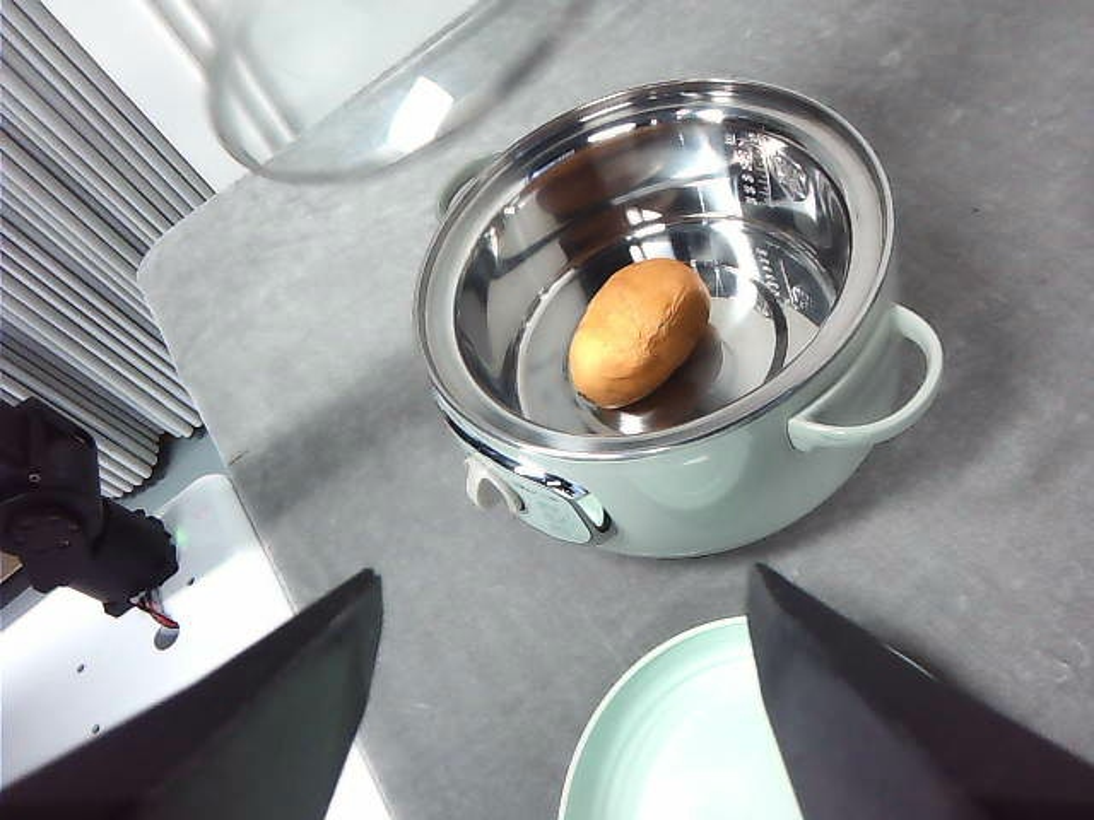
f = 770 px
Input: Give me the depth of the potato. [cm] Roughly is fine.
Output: 40
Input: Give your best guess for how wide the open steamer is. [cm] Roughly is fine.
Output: 22
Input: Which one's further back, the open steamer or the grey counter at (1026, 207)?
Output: grey counter
